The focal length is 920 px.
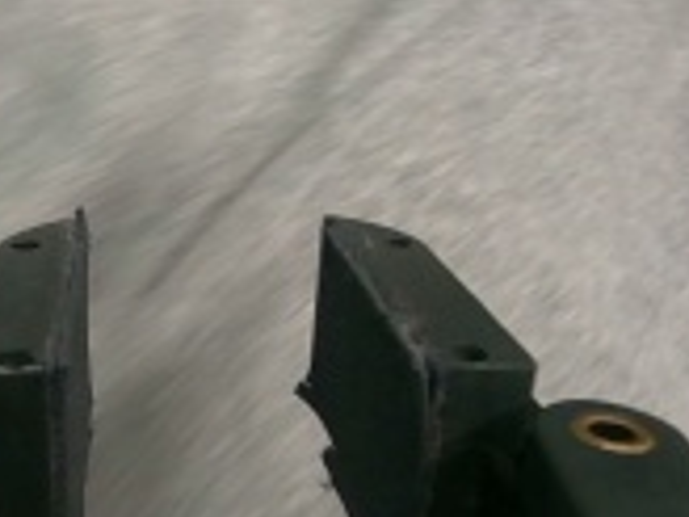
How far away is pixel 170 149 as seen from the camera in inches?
7.25

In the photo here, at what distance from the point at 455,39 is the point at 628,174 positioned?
0.165 feet

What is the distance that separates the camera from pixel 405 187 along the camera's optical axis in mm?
201

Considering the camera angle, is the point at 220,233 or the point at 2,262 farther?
the point at 220,233

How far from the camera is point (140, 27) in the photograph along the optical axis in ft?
0.653

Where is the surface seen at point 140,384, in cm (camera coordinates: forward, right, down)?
(15.5, -3.5, 2.2)

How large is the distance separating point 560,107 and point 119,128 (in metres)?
0.106

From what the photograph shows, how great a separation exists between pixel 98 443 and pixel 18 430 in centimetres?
7.1

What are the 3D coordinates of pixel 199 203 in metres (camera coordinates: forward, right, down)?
(0.180, -0.029, -0.011)

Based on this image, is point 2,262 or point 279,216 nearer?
point 2,262

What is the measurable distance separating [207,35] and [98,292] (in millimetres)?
72

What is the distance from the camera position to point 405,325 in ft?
0.302

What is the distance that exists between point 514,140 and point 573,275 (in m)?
0.035

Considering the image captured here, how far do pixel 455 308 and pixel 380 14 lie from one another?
0.146 m

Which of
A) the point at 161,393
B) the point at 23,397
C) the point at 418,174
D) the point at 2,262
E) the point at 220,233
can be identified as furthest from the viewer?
the point at 418,174

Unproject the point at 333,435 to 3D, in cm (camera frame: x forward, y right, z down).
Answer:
(11.2, -0.2, 2.2)

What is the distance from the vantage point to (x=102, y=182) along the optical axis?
174 millimetres

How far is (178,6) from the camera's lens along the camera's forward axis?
0.207m

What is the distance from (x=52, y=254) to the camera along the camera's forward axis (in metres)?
0.103

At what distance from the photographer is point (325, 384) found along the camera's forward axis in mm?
118

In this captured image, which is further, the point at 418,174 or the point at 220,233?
the point at 418,174

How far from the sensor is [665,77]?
25.2cm

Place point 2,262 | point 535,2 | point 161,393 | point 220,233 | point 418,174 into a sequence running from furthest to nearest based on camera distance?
1. point 535,2
2. point 418,174
3. point 220,233
4. point 161,393
5. point 2,262
